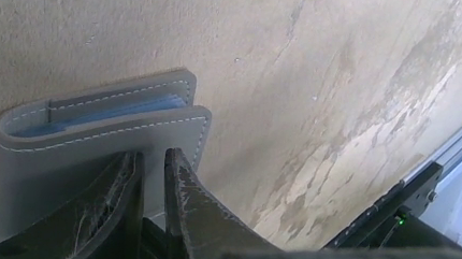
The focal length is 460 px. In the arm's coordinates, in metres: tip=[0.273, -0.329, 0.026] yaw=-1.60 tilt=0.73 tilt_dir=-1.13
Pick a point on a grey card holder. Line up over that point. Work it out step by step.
Grey card holder: at (59, 134)
Where the gripper would land: (143, 151)
Gap right in the image ≈ -0.025 m
Gap up in the image ≈ 0.015 m
Image right, in the arm's axes = (cos(yaw), sin(yaw)) = (cos(-1.60), sin(-1.60)) = (-0.029, -1.000)
Image up, in the arm's axes = (-sin(yaw), cos(yaw)) = (1.000, -0.029)
Move = gap right · image right + gap up · image up = -0.025 · (-0.029, -1.000) + 0.015 · (1.000, -0.029) = (0.016, 0.025) m
Target = tip + move = (0.273, -0.329) + (0.016, 0.025) = (0.289, -0.304) m
Length of the move = √(0.016² + 0.025²) = 0.030 m
Already lined up (within 0.02 m)? 0.030 ≥ 0.02, so no
